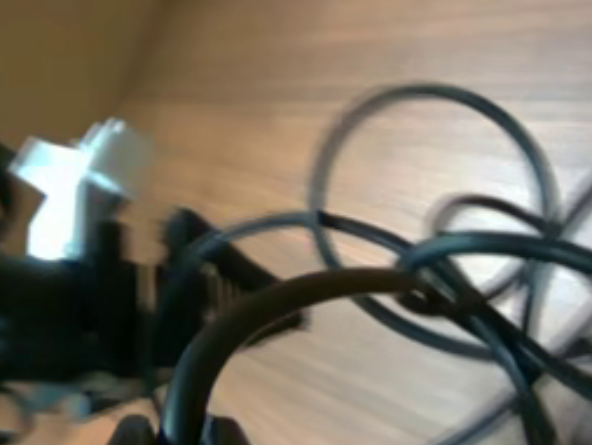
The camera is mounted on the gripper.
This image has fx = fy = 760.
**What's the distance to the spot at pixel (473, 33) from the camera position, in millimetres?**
564 millimetres, roughly.

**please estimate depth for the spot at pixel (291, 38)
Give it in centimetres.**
I'd estimate 71.5 centimetres.

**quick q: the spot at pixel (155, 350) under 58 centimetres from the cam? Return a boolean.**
True

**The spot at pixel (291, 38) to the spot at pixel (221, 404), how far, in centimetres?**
Straight line: 33.8 centimetres.

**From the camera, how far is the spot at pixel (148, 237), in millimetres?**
The spot at pixel (148, 237) sits about 771 millimetres away.

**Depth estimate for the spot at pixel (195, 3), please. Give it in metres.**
Maybe 0.865 metres.

